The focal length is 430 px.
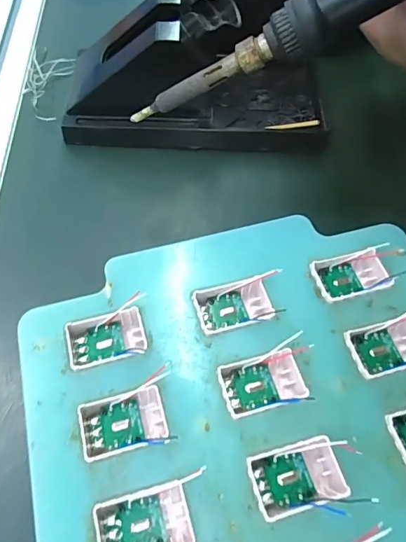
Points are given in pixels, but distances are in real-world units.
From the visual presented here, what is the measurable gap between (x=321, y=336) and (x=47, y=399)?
11.2 cm

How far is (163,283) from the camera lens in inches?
7.59

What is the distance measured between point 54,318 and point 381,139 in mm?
212

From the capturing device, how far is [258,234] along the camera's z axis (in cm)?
20.8

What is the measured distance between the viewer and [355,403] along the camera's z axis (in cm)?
18.2

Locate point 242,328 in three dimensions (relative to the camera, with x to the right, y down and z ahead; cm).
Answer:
(1.5, 2.2, 18.9)

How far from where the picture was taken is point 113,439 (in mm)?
174

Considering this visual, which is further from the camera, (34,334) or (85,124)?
(85,124)

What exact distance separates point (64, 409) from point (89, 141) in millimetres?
159

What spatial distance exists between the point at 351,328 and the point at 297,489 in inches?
2.52

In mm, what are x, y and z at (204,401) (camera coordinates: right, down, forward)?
(-1, 48, 176)

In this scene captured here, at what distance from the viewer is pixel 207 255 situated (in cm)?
20.1

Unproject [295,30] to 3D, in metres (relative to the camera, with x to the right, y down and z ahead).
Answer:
(0.033, -0.087, 0.150)

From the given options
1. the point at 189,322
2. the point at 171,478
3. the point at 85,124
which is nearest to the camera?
the point at 171,478

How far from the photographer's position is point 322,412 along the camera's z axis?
17.9 cm

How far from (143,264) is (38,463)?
0.09m

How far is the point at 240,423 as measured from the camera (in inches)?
6.86

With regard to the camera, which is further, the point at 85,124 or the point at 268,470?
the point at 85,124

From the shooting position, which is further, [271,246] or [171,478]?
[271,246]

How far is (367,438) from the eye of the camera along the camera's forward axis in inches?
7.00

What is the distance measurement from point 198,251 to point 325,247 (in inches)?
2.31

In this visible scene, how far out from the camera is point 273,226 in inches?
8.30

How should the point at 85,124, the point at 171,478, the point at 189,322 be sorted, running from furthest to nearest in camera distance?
the point at 85,124
the point at 189,322
the point at 171,478
